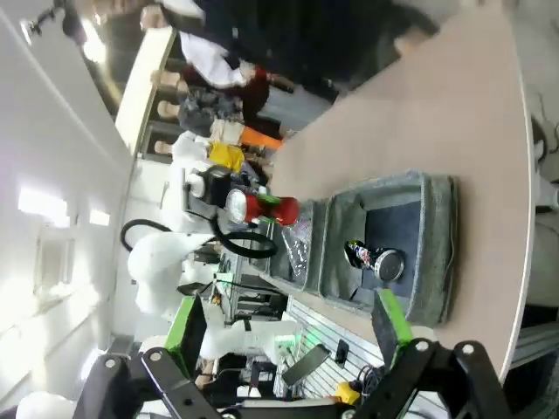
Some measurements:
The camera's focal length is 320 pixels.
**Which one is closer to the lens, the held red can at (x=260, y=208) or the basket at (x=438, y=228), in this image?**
The basket is in front.

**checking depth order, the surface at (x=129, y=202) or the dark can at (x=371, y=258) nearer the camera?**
The dark can at (x=371, y=258) is nearer the lens.

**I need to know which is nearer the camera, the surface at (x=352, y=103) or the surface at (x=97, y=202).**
The surface at (x=352, y=103) is in front.

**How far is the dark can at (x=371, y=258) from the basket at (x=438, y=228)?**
Around 16cm, point to point.

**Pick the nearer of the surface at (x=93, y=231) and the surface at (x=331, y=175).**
The surface at (x=331, y=175) is nearer the lens.

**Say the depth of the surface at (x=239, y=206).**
That's 53cm.

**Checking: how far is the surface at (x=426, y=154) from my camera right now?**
The surface at (x=426, y=154) sits about 50cm away.

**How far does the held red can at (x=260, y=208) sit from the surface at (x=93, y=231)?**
Estimated: 441cm.

